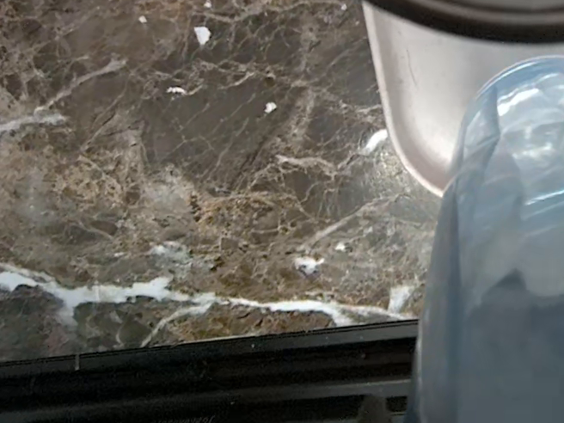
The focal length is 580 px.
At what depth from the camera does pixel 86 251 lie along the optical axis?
289mm

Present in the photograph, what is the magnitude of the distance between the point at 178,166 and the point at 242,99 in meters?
0.041

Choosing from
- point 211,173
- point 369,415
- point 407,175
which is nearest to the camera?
point 369,415

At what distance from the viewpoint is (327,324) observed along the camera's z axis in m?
0.271

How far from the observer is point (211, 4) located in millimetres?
218

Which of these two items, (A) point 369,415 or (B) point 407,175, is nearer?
(A) point 369,415

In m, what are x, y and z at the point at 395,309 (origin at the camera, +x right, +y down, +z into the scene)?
(0.051, 0.039, 0.257)

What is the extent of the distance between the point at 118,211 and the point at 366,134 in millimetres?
115

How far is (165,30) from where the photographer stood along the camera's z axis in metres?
0.229

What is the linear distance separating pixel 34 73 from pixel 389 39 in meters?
0.146

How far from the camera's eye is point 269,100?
0.229 meters

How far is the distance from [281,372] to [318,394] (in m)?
0.019

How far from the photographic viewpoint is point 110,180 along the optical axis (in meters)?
0.268

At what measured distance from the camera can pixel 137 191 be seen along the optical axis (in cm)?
26.7

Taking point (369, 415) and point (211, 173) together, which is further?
point (211, 173)

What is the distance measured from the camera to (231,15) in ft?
0.714

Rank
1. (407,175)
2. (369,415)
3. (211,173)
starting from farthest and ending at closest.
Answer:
(211,173)
(407,175)
(369,415)

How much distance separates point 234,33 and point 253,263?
3.75 inches

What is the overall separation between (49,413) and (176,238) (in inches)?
5.02

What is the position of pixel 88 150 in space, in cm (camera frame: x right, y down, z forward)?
(-7.7, -2.6, 26.4)

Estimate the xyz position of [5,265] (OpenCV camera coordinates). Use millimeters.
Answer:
(-121, 19, 307)

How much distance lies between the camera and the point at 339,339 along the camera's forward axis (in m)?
0.273
